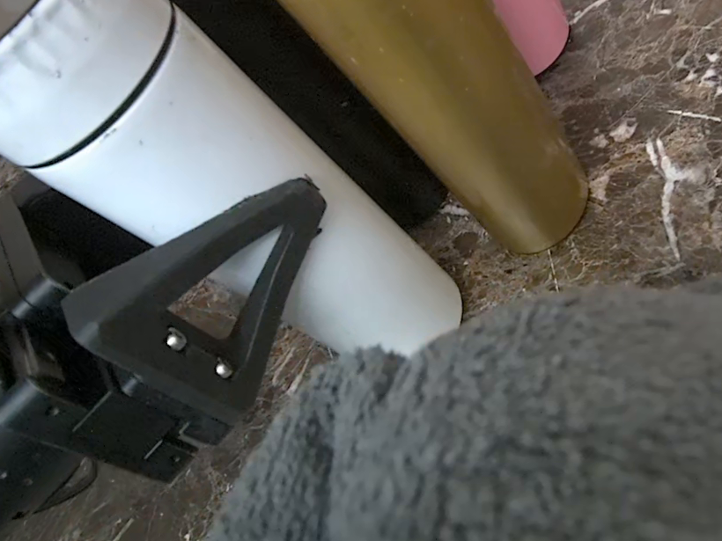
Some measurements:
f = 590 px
Tell me if the spot at pixel x=163, y=418 is nearer to the camera than 0.09 m. Write 1 for yes and 0 for no.
Answer:
0
Which sits closer to the camera, the spot at pixel x=451, y=69 or the spot at pixel x=596, y=223, in this frame? Answer in a sentence.
Answer:
The spot at pixel x=451, y=69 sits closer.
Estimate the real-world distance between the spot at pixel x=379, y=59 and the spot at pixel x=644, y=230. Report lengths in m. Tell me briefly.
Answer:
roughly 0.165 m
